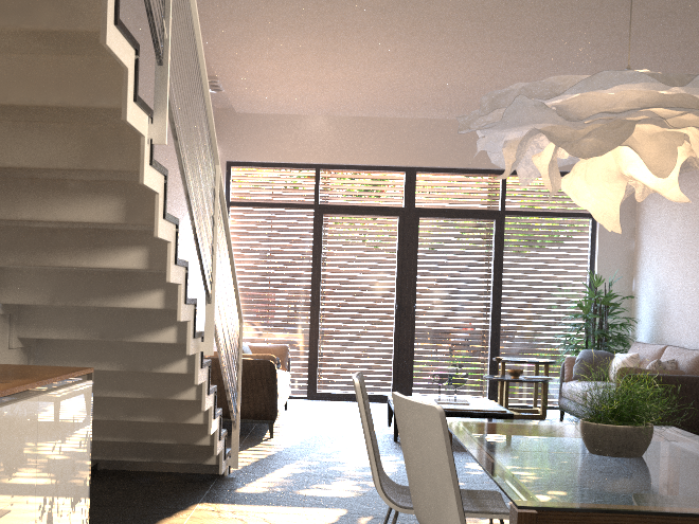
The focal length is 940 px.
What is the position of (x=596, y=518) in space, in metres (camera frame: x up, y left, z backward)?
(-0.63, -0.60, -2.29)

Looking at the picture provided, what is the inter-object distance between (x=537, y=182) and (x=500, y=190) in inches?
18.1

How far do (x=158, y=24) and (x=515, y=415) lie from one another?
25.9 ft

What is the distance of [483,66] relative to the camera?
879 cm

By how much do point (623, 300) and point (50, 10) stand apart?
9692 millimetres

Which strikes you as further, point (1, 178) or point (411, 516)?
point (411, 516)

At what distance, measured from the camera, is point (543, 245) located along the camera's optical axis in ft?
38.4

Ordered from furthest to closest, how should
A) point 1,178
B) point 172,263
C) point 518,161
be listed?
point 172,263 → point 1,178 → point 518,161

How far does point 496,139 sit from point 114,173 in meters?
1.40

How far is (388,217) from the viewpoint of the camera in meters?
11.7

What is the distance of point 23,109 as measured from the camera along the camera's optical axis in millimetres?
3203

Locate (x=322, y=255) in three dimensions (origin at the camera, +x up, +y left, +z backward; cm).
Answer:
(8, 34, -1167)

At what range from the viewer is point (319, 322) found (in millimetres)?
11548

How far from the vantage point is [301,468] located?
6.64 metres

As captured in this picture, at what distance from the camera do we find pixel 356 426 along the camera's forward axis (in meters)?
9.16

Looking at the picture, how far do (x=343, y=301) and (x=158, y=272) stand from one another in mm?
7417

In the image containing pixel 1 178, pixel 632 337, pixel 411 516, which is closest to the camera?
pixel 1 178

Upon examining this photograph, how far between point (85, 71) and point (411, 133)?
8.63 meters

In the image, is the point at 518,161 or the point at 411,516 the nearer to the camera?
the point at 518,161

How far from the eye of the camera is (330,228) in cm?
1168

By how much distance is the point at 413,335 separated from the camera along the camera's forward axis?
11547mm

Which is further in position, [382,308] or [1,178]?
[382,308]

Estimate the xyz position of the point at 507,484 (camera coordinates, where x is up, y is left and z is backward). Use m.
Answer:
(-0.60, -0.43, -2.52)
